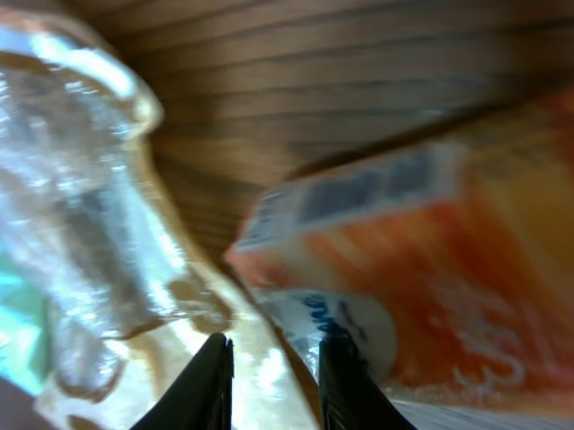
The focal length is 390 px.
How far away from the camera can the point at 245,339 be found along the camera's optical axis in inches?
4.61

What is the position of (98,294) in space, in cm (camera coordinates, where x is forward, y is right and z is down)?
(11.4, -5.6, 2.4)

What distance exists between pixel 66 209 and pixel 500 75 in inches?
4.33

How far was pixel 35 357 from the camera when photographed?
18.1 centimetres

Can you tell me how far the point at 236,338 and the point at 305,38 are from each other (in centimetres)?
8.6

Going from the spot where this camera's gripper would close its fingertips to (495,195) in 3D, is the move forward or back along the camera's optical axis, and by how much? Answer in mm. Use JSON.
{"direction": "back", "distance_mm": 25}

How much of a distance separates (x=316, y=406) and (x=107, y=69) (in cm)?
11.2

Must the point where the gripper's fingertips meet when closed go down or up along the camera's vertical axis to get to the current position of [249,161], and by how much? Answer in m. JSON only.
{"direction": "up", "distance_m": 0.049}

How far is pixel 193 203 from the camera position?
12.4cm

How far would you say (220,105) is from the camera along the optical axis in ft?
0.35

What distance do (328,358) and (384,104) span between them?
56mm

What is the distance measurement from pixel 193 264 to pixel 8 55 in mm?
66

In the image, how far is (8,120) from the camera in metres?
0.10

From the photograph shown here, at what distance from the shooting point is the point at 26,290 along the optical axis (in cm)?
16.7

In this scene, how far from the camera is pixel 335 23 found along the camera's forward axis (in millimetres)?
84

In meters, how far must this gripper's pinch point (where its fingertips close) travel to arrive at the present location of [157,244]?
0.04

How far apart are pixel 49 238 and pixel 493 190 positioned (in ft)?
0.37

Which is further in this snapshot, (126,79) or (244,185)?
(244,185)

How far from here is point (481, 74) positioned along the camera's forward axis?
7.6cm

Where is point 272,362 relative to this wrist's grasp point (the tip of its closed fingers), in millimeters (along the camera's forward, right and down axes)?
(23, -4, 11)

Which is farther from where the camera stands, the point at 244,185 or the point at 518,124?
the point at 244,185

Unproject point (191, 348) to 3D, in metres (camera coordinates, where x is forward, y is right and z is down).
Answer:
(0.126, -0.031, 0.043)

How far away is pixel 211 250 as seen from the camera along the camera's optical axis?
128 mm

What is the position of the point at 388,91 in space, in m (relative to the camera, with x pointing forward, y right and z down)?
(0.085, 0.022, -0.027)
